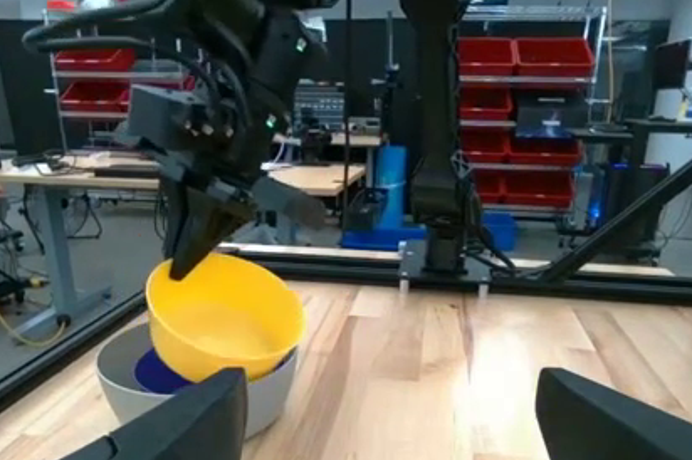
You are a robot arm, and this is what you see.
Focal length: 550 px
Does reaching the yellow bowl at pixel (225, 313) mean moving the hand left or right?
left

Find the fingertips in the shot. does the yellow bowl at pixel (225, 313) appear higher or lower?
higher

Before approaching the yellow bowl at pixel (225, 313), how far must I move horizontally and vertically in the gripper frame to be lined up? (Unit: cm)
11 centimeters to the left; 11 centimeters down

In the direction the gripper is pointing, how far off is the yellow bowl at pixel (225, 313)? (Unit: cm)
~32 centimeters

